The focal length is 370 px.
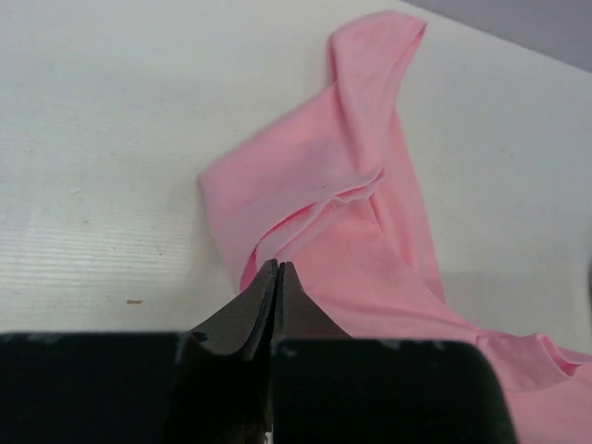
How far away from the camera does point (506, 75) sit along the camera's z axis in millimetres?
504

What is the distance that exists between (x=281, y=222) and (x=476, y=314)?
28.1cm

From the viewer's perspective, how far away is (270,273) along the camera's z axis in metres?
0.126

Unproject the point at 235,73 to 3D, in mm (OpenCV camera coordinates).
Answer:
(-55, -142, 337)

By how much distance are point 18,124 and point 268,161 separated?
0.616 feet

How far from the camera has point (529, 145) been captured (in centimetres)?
50.2

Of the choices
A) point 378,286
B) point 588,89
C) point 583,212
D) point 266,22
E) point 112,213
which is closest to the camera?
point 112,213

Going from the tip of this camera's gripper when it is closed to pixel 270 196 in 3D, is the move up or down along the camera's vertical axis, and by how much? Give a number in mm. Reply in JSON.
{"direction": "up", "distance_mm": 42}

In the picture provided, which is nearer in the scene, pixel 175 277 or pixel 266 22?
pixel 175 277

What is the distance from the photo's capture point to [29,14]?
0.903 feet

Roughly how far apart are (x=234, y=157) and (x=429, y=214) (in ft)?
0.749

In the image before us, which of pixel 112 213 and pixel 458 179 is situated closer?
pixel 112 213

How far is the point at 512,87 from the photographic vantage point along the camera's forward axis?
19.92 inches

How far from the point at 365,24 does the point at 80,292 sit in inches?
15.07

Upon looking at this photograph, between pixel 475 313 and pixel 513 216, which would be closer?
pixel 475 313

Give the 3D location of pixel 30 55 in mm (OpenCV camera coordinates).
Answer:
(-199, -128, 271)

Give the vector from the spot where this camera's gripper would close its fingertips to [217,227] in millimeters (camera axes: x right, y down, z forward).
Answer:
(-58, -16, 149)

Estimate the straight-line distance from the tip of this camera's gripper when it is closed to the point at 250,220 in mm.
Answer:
140

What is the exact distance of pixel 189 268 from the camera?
0.295m

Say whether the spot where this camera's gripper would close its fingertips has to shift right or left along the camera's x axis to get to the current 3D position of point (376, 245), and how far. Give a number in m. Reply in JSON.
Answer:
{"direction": "right", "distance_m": 0.081}

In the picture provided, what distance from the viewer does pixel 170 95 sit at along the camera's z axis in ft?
1.015

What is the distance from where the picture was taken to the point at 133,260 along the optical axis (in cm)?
28.0

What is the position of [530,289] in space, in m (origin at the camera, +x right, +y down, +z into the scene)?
(0.301, 0.081, 0.459)

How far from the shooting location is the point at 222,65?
333mm

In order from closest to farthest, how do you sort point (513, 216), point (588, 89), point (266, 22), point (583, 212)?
point (266, 22) → point (513, 216) → point (583, 212) → point (588, 89)

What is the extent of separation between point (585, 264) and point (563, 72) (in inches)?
11.82

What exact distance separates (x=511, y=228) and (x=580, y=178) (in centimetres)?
19.0
